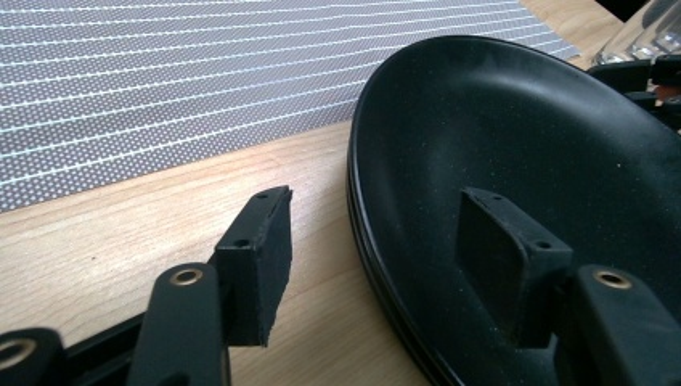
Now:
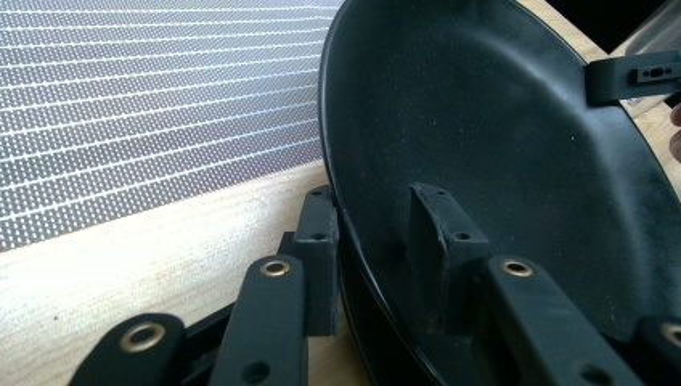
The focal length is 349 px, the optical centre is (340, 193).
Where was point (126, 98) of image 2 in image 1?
[150, 67]
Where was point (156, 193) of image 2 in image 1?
[180, 152]
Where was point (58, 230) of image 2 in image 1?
[91, 183]
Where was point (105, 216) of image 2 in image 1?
[133, 171]
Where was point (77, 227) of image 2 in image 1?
[108, 180]
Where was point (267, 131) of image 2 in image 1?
[284, 97]
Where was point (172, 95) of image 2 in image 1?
[193, 65]
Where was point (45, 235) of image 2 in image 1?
[80, 186]
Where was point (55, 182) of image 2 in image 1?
[87, 141]
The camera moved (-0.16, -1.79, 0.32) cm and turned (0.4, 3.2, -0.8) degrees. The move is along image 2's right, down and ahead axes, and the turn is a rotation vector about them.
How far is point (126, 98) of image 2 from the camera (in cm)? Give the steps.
In image 1: (150, 67)
Lens distortion: small
Without the rotation = (150, 67) rotated by (-0.4, -3.2, 0.8) degrees = (126, 63)
Shift in y = 63 - 98 = -35 px
Pixels from centre = 63 - 193 = -130 px
Depth = (focal length · move down - pixels from centre · move ahead) / shift = (349 · (-1.79) - (-130) · 0.32) / (-35) = (-624.71 - (-41.6)) / (-35) = -583.11 / (-35) = 16.7 cm
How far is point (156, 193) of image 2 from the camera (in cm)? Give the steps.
In image 1: (180, 152)
Lens distortion: small
Without the rotation = (180, 152) rotated by (-0.4, -3.2, 0.8) degrees = (157, 151)
Shift in y = 151 - 193 = -42 px
Pixels from centre = 151 - 193 = -42 px
Depth = (focal length · move down - pixels from centre · move ahead) / shift = (349 · (-1.79) - (-42) · 0.32) / (-42) = (-624.71 - (-13.44)) / (-42) = -611.27 / (-42) = 14.6 cm
